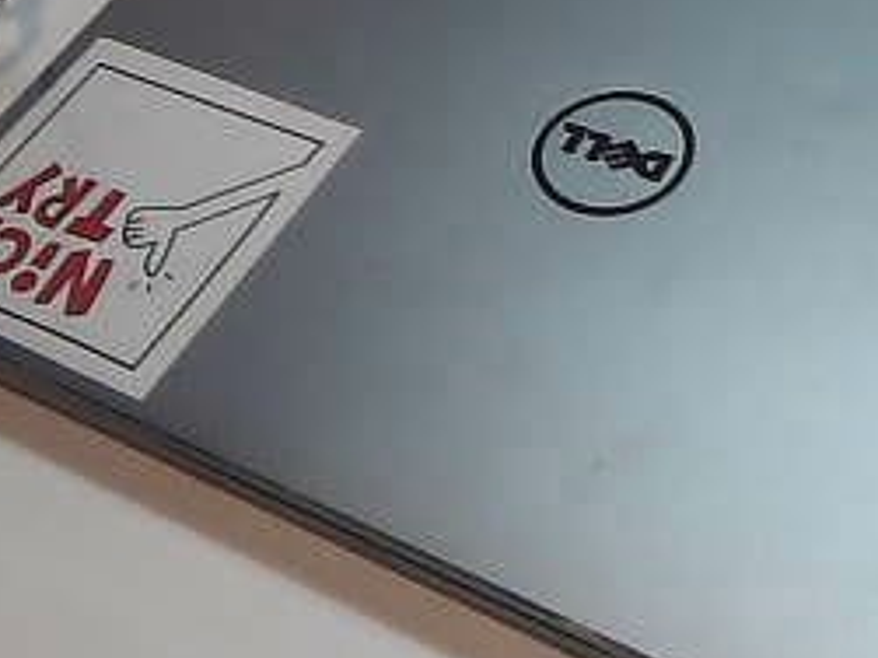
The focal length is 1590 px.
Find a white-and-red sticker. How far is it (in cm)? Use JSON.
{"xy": [106, 229], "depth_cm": 40.0}
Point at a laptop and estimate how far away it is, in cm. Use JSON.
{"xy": [774, 274], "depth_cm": 36.2}
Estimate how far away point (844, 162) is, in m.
0.38
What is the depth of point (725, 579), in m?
0.32
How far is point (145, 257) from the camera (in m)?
0.39
